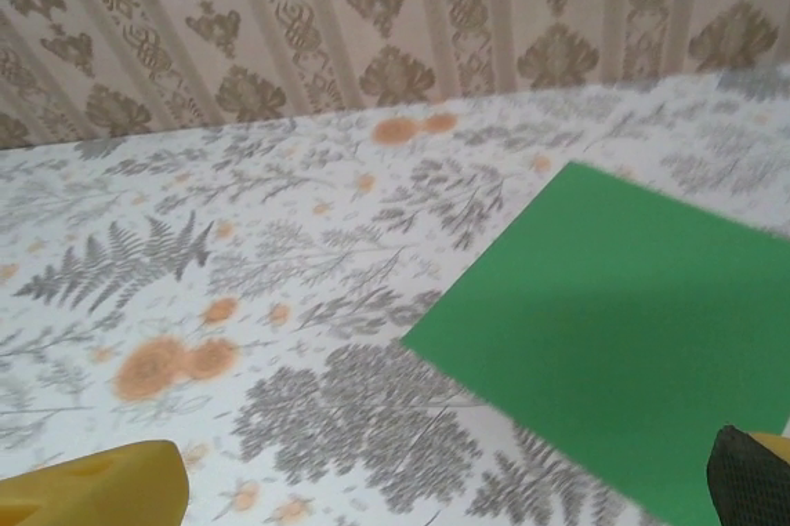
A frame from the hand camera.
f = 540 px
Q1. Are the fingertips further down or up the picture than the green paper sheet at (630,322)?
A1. down

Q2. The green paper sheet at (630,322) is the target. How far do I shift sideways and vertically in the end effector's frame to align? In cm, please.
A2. right by 10.9, down by 9.7

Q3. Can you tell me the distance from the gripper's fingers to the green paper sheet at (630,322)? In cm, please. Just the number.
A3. 24.7

